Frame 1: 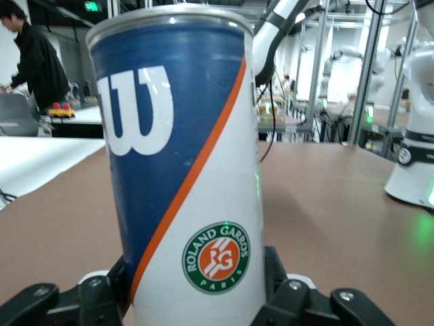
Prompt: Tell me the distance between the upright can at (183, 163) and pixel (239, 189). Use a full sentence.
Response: Between the upright can at (183, 163) and pixel (239, 189), the distance is 26 millimetres.

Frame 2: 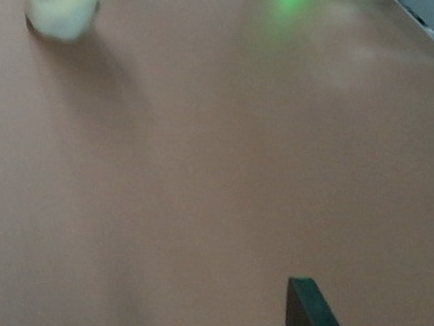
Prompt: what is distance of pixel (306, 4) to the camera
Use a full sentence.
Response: By my estimate, pixel (306, 4) is 808 millimetres from the camera.

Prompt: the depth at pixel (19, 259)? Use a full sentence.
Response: In camera coordinates, pixel (19, 259) has a depth of 337 millimetres.

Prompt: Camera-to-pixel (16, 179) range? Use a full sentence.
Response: The estimated depth of pixel (16, 179) from the camera is 375 millimetres.

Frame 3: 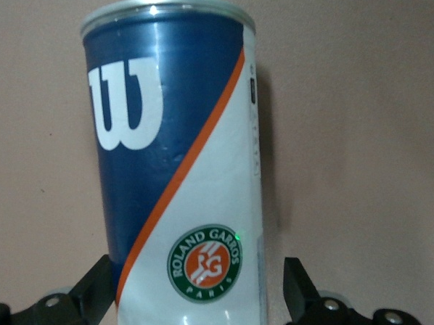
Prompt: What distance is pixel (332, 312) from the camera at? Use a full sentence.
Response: The z-distance from the camera to pixel (332, 312) is 99 millimetres.

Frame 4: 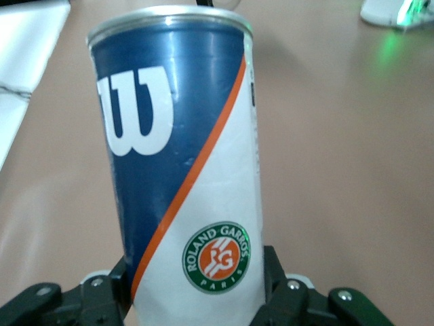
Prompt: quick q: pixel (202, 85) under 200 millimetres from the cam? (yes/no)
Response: Yes.

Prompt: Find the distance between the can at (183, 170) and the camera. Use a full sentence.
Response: The image puts the can at (183, 170) at a depth of 99 millimetres.

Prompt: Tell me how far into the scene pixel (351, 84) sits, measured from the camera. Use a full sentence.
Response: Seen from the camera, pixel (351, 84) lies at a depth of 579 millimetres.

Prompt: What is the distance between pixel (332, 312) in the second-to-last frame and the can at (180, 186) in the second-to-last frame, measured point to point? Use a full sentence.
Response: Pixel (332, 312) in the second-to-last frame and the can at (180, 186) in the second-to-last frame sit about 71 millimetres from each other.

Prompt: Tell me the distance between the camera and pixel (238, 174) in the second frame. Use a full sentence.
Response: The camera sees pixel (238, 174) in the second frame at a depth of 478 millimetres.

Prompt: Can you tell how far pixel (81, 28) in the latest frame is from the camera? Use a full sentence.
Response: Seen from the camera, pixel (81, 28) in the latest frame lies at a depth of 904 millimetres.

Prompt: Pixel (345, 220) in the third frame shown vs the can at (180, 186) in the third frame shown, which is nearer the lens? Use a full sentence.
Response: Of pixel (345, 220) in the third frame shown and the can at (180, 186) in the third frame shown, the shallower in depth is the can at (180, 186) in the third frame shown.

